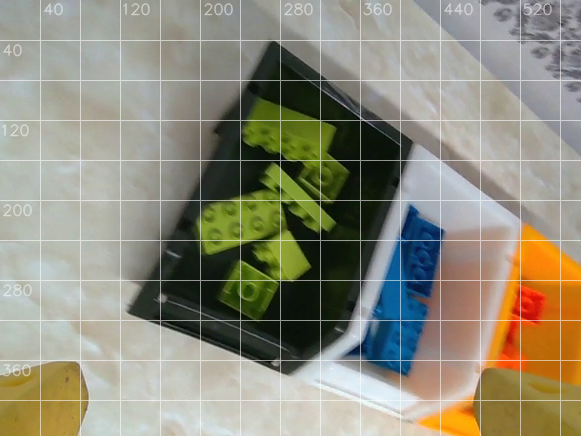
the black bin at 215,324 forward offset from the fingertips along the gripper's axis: 13.1 cm
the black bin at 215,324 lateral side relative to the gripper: Left
